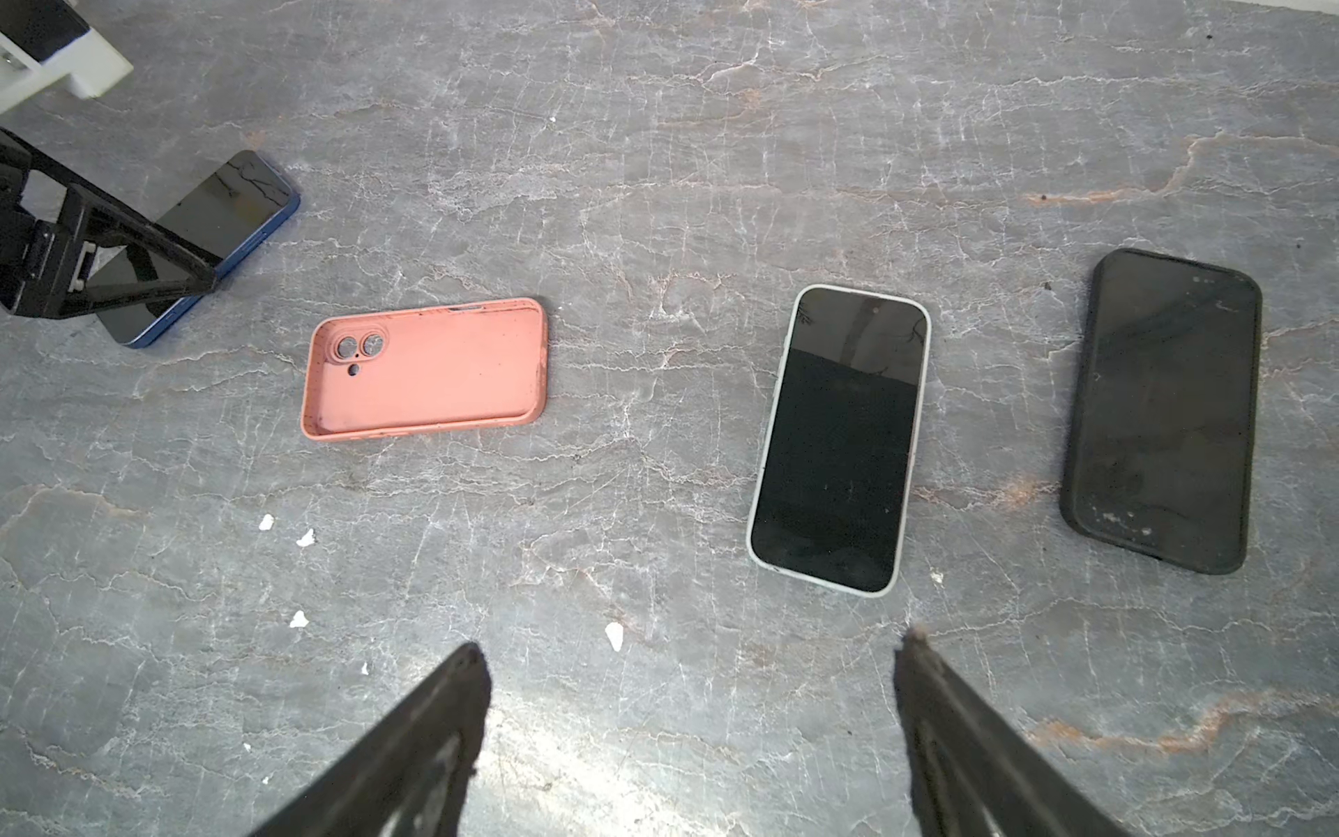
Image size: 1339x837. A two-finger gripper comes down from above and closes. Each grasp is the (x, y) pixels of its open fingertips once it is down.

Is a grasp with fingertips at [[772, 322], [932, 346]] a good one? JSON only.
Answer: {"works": false, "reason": "off_balance"}

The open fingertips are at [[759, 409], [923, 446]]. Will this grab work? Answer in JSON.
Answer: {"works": true}

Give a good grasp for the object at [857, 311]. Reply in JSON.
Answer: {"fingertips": [[756, 411], [925, 451]]}

